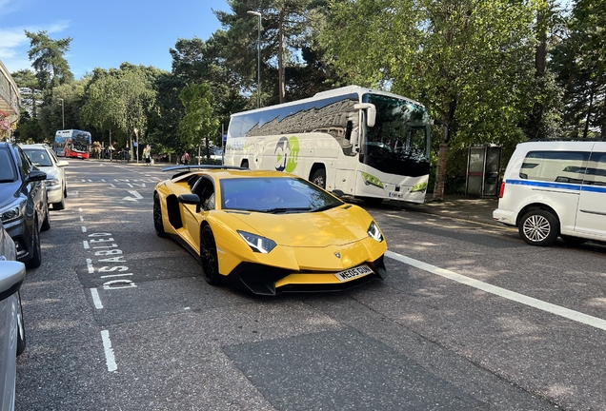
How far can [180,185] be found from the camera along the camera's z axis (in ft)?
22.7

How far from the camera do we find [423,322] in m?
3.98

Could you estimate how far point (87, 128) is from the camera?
69750 millimetres

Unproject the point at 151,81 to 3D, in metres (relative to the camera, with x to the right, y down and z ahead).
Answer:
(-20.54, -16.80, 58.47)

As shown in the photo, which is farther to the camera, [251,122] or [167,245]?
[251,122]

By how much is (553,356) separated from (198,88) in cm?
3896

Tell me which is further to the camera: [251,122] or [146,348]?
[251,122]

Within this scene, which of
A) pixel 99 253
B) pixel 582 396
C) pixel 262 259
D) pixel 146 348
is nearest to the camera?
pixel 582 396

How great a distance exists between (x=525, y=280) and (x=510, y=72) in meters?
11.0

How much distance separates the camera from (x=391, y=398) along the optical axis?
274cm

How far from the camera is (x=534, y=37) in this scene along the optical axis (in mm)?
13680

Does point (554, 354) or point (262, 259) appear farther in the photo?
point (262, 259)

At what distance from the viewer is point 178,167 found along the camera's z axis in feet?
24.6

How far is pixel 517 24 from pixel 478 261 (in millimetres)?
9958

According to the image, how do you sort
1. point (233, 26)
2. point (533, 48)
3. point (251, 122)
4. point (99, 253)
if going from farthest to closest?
point (233, 26) > point (251, 122) > point (533, 48) > point (99, 253)

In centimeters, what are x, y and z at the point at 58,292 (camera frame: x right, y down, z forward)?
(-264, 94, 467)

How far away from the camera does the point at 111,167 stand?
34.1 metres

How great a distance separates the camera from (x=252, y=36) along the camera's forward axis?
3234cm

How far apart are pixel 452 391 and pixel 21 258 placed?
4.84 m

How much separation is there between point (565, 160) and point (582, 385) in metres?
5.90

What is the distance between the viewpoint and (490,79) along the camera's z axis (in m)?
13.7

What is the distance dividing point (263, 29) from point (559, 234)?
29.2 metres

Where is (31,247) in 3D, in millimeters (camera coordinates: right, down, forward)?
(-3299, 516, 5266)
